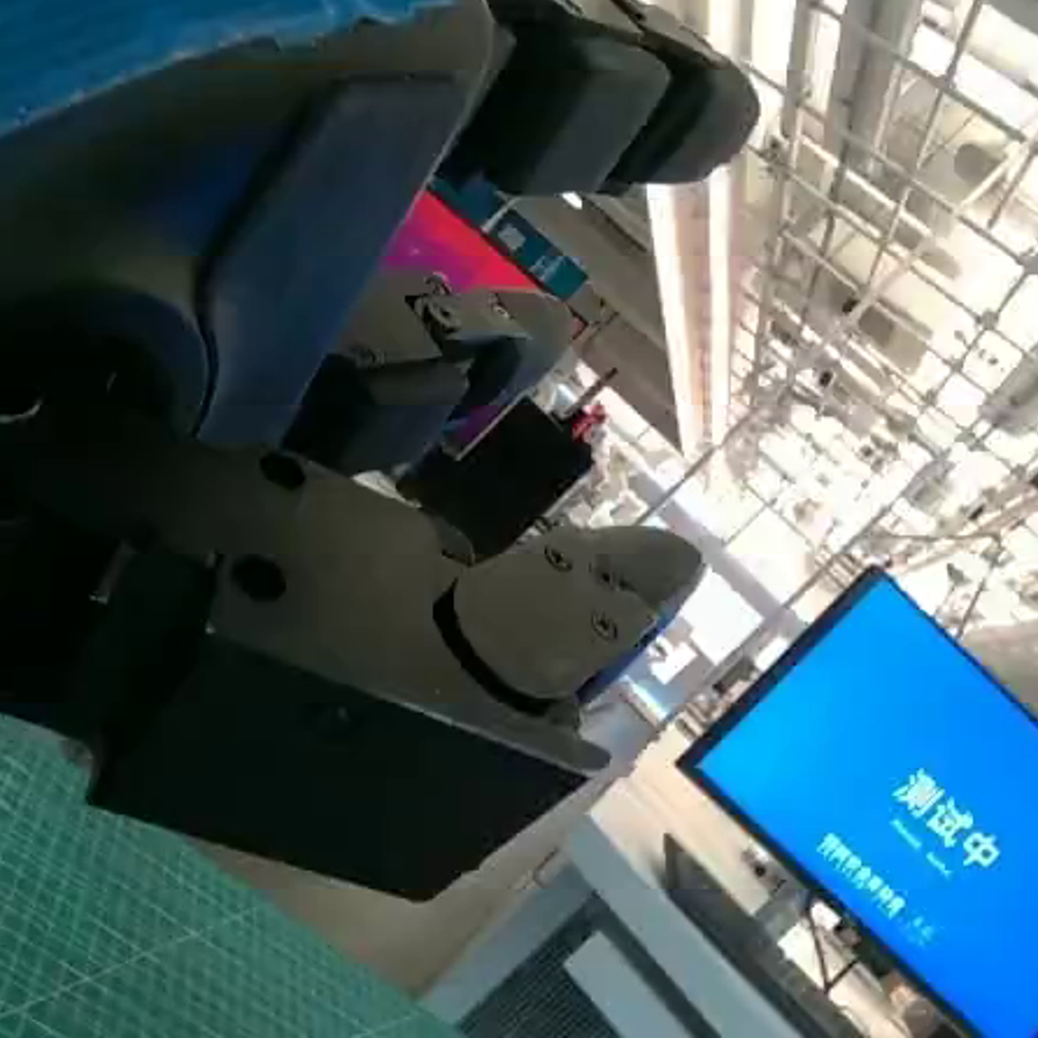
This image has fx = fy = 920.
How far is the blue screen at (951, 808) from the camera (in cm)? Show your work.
Real size ≈ 31.6 cm
Endpoints: (847, 916), (1035, 722)
Size in pixels = √((1035 - 847)² + (916 - 722)²) = 270 px
Depth = focal length × real size / size in pixels = 920 × 31.6 / 270 = 107.7 cm
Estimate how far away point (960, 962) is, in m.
1.017
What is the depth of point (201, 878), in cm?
44.4
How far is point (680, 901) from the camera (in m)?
0.954
